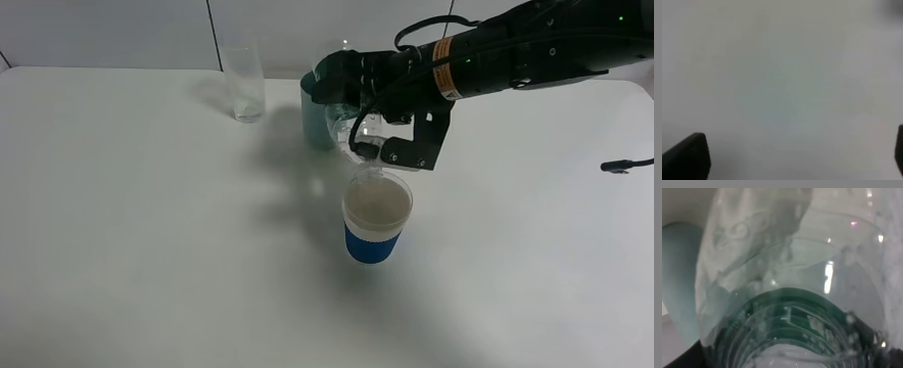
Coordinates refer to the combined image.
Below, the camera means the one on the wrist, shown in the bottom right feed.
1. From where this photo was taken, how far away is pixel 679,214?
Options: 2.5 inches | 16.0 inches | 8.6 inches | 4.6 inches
8.6 inches
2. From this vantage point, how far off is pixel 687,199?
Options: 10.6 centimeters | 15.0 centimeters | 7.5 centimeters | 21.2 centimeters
21.2 centimeters
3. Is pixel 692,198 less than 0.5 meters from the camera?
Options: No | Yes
Yes
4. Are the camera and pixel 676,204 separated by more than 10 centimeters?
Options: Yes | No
Yes
